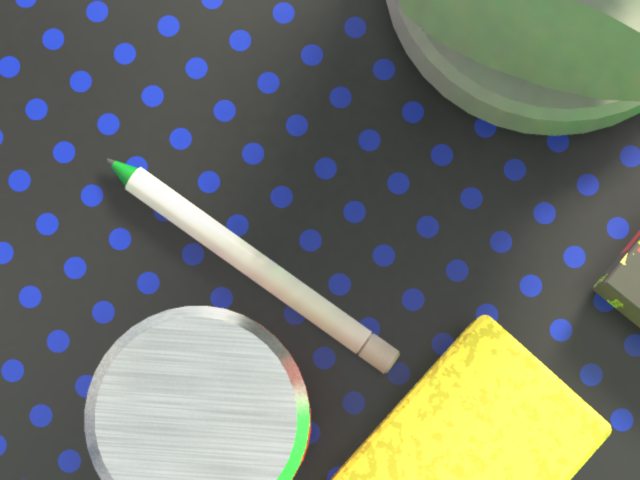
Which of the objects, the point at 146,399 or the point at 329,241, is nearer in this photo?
the point at 146,399

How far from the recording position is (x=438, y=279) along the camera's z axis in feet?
1.930

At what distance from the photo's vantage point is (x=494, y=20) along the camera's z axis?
503 millimetres

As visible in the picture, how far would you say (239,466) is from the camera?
46.9 cm

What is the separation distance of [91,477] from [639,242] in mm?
235

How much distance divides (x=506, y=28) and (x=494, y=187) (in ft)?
0.332

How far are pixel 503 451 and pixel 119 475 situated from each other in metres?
0.152

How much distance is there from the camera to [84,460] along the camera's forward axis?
1.898ft

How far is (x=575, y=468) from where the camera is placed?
54.2 centimetres

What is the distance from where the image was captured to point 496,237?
0.591 metres

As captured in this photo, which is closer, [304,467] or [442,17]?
[442,17]

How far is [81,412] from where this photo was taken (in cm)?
58.1

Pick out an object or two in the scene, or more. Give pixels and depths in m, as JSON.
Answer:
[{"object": "can", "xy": [197, 401], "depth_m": 0.472}]

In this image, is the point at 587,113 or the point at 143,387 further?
the point at 587,113

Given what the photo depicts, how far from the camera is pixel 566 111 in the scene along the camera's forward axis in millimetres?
563

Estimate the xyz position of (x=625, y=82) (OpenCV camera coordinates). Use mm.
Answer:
(109, -56, 519)

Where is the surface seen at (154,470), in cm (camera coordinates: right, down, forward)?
(-5.4, 7.5, 46.9)

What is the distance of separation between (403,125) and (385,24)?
0.043 metres
